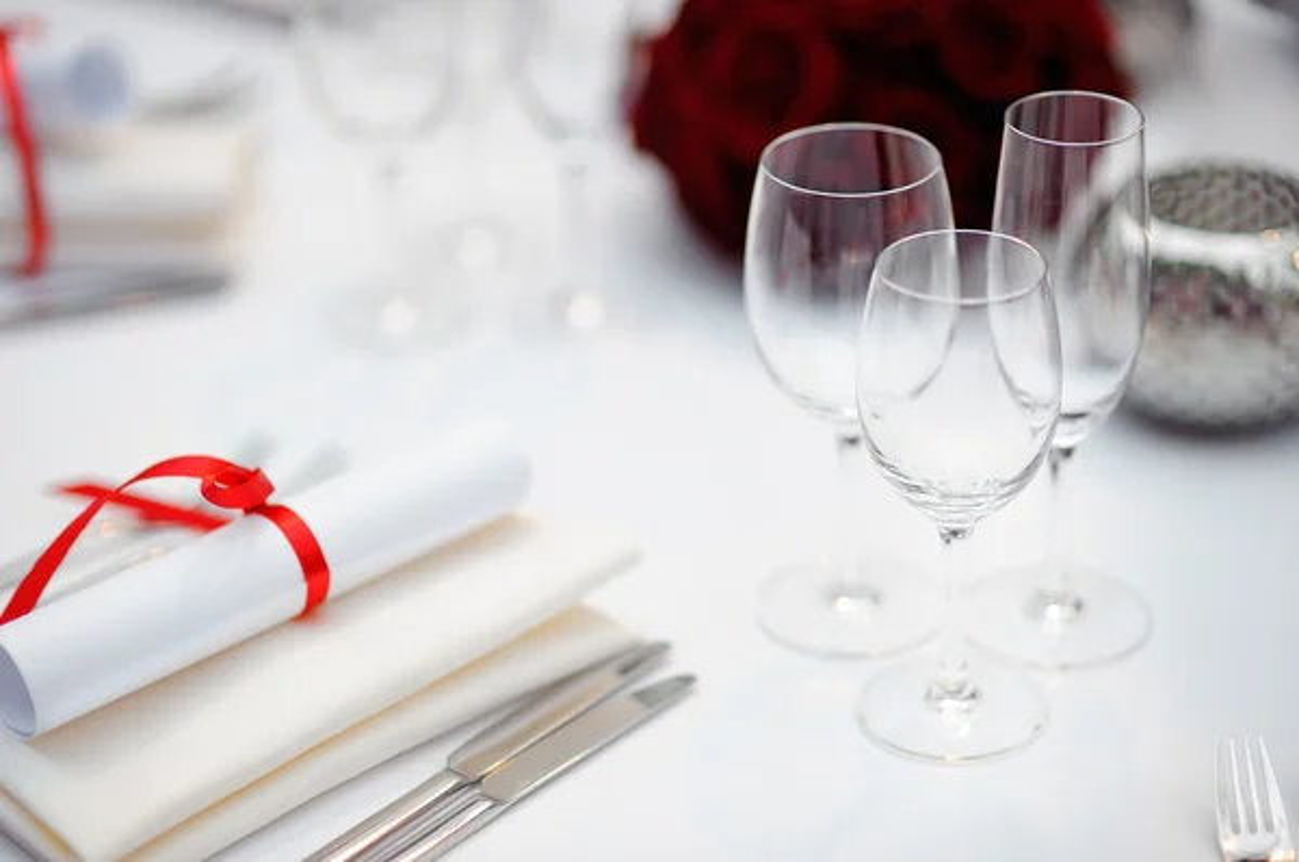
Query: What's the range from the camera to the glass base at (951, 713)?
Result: 98.5 centimeters
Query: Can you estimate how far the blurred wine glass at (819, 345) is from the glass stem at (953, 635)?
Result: 11.7 centimeters
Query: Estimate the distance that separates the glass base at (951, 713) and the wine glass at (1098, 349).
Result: 14.2 centimeters
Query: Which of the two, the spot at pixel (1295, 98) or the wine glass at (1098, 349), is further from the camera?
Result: the spot at pixel (1295, 98)
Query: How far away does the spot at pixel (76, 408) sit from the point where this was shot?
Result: 119.5 centimeters
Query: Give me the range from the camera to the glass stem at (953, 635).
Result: 98.4 centimeters
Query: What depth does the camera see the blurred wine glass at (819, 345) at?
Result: 100.1 centimeters
